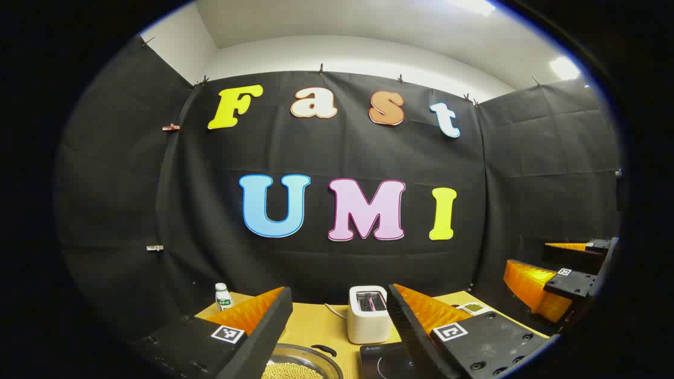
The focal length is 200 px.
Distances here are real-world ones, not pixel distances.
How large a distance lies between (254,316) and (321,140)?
85.0cm

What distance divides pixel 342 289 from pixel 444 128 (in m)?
1.09

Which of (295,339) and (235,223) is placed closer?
(295,339)

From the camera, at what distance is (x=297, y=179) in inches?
32.98

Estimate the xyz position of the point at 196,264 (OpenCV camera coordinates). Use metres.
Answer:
(-0.740, 0.429, 0.733)

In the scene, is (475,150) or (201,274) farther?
(475,150)

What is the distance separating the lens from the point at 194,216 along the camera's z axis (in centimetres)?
78.0

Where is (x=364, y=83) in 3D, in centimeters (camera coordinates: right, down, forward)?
(15.5, -68.1, 91.9)

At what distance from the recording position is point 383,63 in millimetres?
956

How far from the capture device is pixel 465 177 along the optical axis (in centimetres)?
87.2

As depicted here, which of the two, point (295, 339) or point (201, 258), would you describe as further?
point (201, 258)

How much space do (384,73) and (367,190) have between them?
830 mm

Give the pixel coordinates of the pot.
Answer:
(297,374)

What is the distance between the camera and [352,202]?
837 mm

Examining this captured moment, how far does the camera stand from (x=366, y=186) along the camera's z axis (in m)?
0.85

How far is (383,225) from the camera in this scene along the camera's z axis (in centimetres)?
82.9

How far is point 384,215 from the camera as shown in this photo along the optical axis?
0.83 meters

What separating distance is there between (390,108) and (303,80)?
1.665 ft
